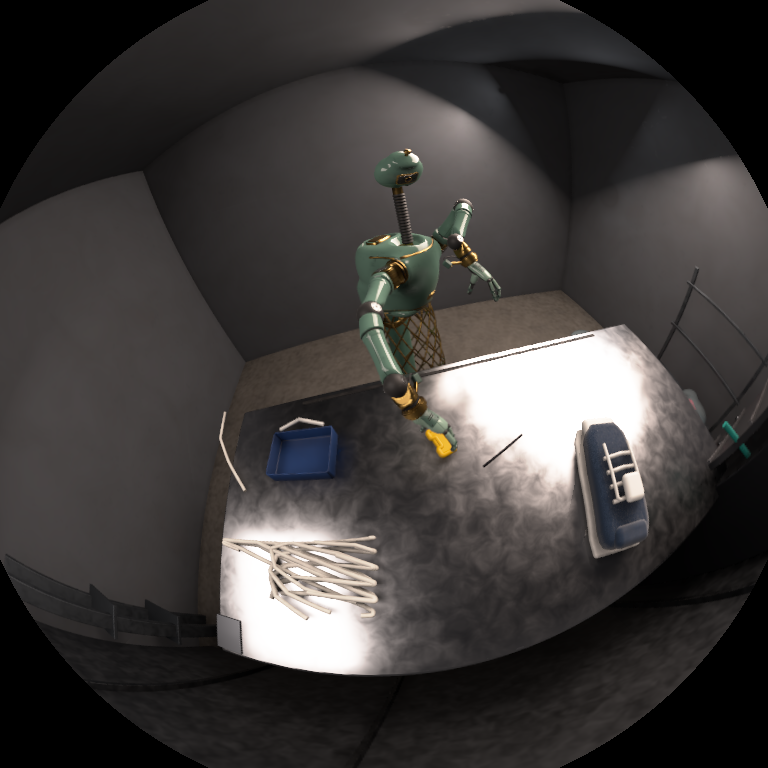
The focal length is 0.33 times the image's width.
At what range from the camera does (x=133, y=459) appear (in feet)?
3.408

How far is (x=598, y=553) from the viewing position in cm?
36.8

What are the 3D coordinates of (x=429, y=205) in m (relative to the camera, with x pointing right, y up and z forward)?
(0.402, 1.576, 1.839)

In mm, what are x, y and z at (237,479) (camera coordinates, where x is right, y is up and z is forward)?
(-510, -333, 742)

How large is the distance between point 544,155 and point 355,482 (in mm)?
3061

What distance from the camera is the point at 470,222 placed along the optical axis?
1.969m

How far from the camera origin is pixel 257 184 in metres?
1.479

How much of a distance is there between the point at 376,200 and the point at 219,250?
1.518 m

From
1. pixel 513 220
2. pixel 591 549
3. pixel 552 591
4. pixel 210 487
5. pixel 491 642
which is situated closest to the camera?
pixel 491 642

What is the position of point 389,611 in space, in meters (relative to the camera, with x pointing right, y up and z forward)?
(0.013, -0.540, 0.434)

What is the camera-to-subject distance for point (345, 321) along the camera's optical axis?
2641mm

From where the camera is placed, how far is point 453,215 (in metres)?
0.789

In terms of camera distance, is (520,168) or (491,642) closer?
(491,642)

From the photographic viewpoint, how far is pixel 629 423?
0.571 metres

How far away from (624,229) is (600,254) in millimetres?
453

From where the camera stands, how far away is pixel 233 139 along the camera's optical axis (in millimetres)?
1109

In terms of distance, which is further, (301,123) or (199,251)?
(199,251)

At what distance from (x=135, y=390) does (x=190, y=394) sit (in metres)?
0.606

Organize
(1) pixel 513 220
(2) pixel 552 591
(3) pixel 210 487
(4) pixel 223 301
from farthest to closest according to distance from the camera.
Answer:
(4) pixel 223 301 → (1) pixel 513 220 → (3) pixel 210 487 → (2) pixel 552 591

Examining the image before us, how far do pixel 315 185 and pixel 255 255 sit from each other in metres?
0.845

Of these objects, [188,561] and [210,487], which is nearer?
[188,561]

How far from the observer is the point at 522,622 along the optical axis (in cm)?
33.7

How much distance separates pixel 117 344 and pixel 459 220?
2.126 meters
